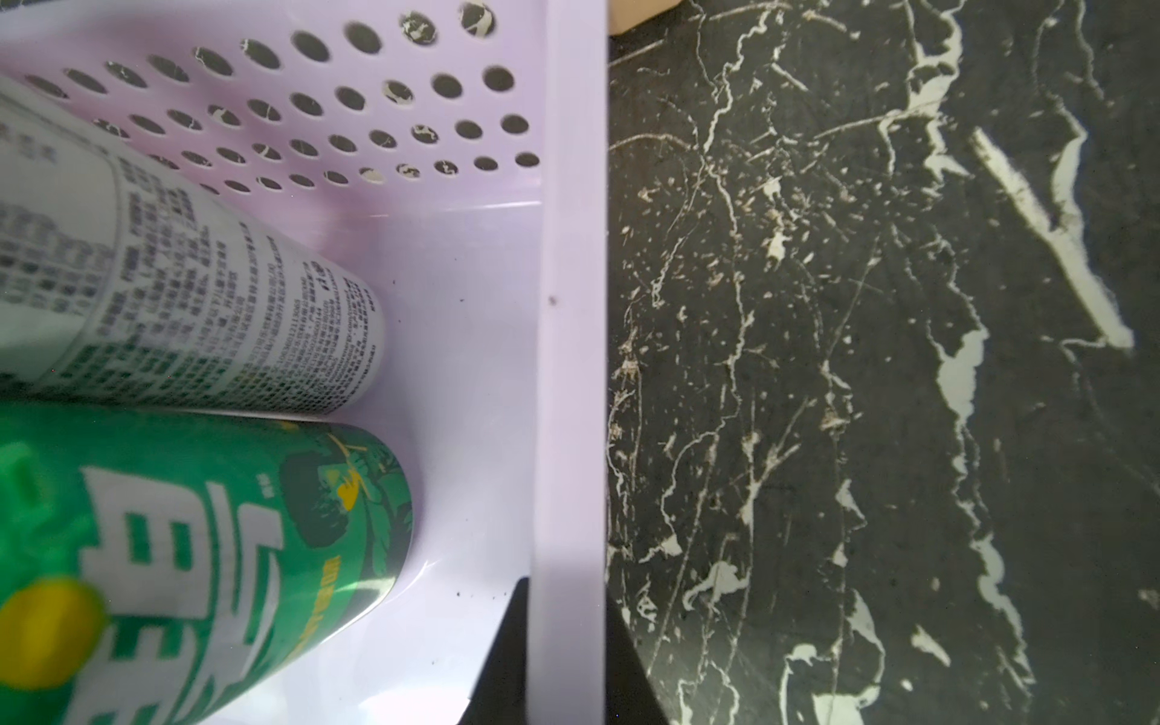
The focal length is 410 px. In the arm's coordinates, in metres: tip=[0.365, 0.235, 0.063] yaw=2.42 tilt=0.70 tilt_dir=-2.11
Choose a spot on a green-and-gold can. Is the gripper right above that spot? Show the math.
Green-and-gold can: pixel (203, 539)
Going straight down, the gripper lands at: (585, 555)
Error right in the picture ≈ -0.063 m
Error up in the picture ≈ 0.015 m
Picture right, in the arm's axes = (cos(yaw), sin(yaw)) = (cos(2.42), sin(2.42)) = (-0.751, 0.661)
Picture up, in the arm's axes = (-sin(yaw), cos(yaw)) = (-0.661, -0.751)
Move = error right * picture right + error up * picture up = -0.063 * (-0.751, 0.661) + 0.015 * (-0.661, -0.751) = (0.037, -0.053) m
Goal = tip + move = (0.365, 0.235) + (0.037, -0.053) = (0.402, 0.182) m
Distance to move = sqrt(0.037^2 + (-0.053)^2) = 0.065 m
Lined up (within 0.02 m)? 0.065 >= 0.02, so no
